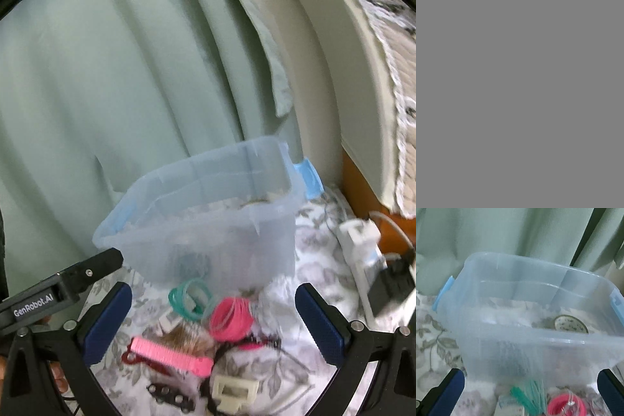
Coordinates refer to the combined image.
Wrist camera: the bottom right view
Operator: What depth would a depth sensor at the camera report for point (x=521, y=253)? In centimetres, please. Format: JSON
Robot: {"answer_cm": 37.3}
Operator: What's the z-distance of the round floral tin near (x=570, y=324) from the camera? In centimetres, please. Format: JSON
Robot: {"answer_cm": 36.7}
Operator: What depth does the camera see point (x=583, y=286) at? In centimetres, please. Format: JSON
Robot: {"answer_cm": 34.5}
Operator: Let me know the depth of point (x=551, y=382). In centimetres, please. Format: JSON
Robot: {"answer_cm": 26.3}
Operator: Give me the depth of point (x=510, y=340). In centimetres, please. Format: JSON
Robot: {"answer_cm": 15.8}
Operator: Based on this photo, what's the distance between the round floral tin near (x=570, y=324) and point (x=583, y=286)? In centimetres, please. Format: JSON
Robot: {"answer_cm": 9.5}
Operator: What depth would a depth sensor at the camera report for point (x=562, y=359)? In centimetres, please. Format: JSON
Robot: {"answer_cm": 20.3}
